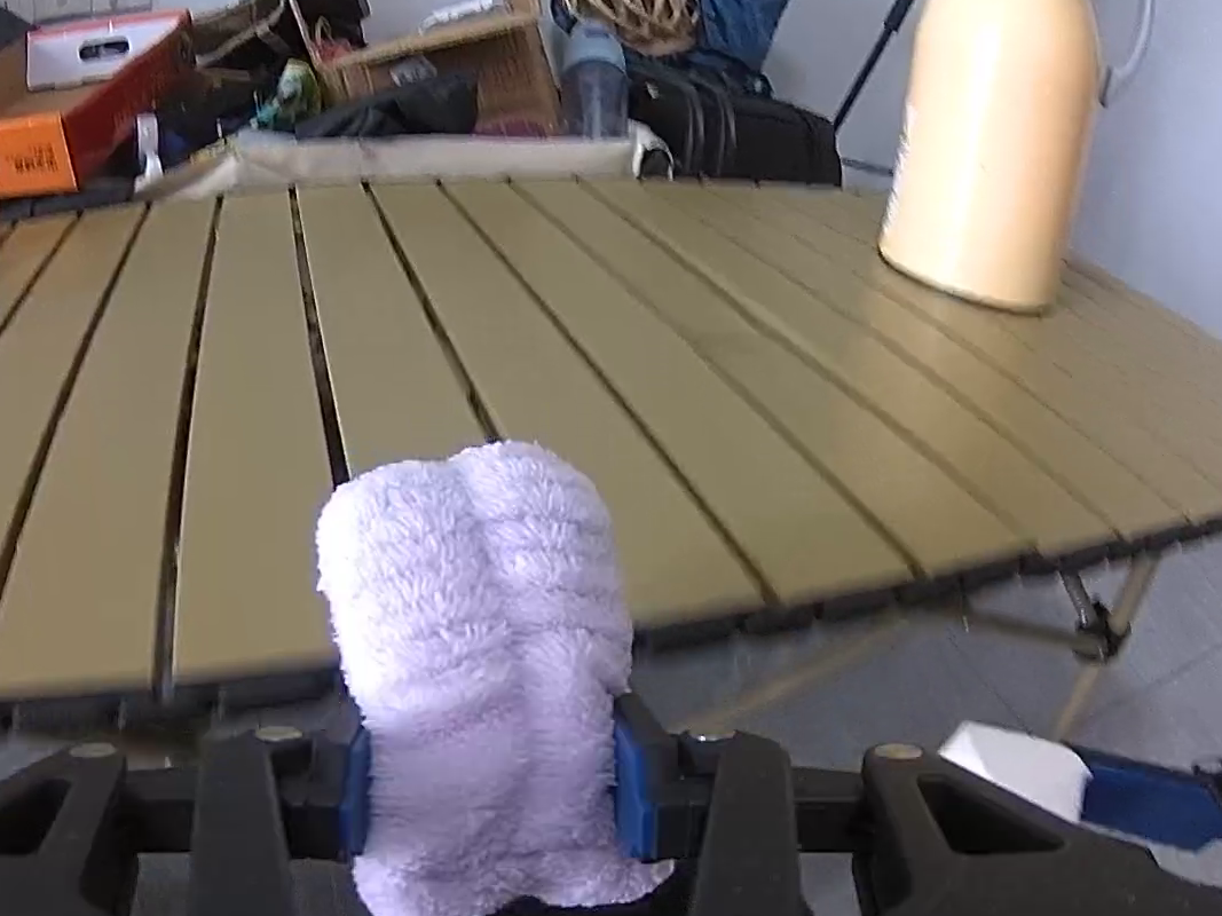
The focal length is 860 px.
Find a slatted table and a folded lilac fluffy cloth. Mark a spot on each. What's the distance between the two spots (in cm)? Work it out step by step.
Slatted table: pixel (620, 364), depth ≈ 38.9 cm
Folded lilac fluffy cloth: pixel (477, 639), depth ≈ 13.0 cm
Offset across the image ≈ 9.9 cm
Depth offset = 38.9 − 13.0 = 25.9 cm
Distance = √(offset across the image² + depth offset²) = √(9.9² + 25.9²) = 27.7 cm
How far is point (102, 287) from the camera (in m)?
0.472
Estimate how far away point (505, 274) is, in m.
0.490
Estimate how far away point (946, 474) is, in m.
0.319
